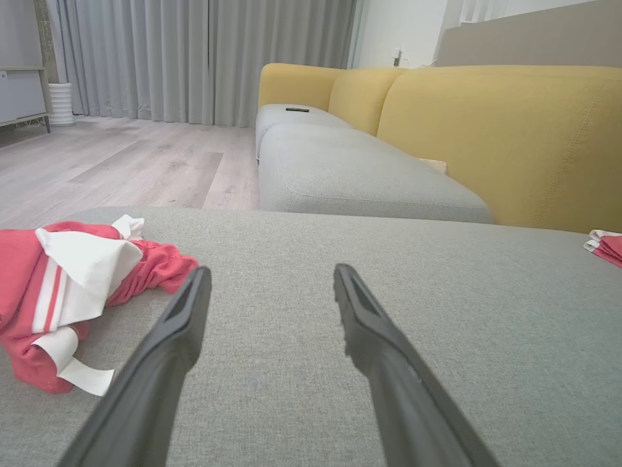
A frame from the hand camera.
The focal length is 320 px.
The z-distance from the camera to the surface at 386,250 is 43 centimeters.
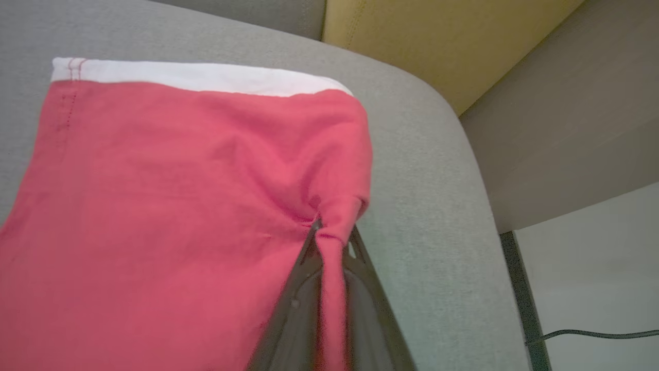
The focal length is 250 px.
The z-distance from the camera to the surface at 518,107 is 43 centimeters.
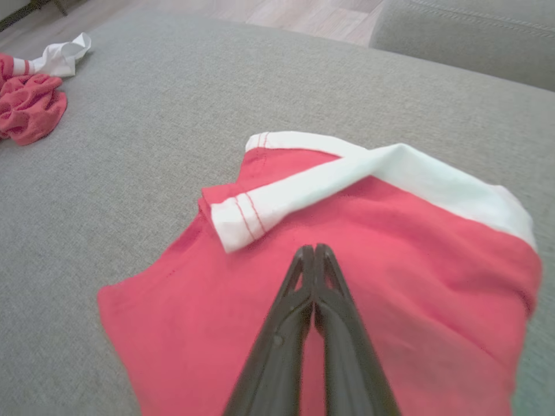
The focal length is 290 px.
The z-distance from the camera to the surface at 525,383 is 10 centimeters.
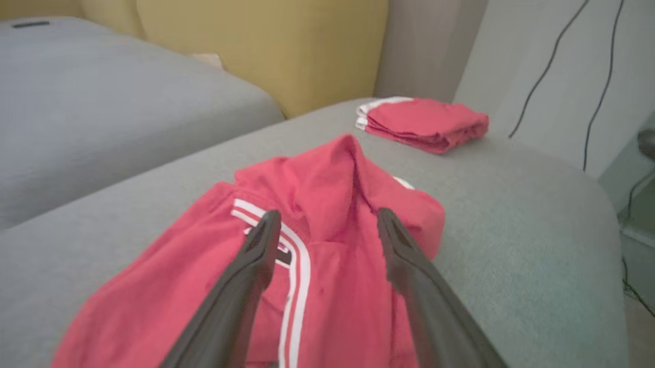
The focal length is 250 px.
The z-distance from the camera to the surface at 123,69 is 72 centimeters.
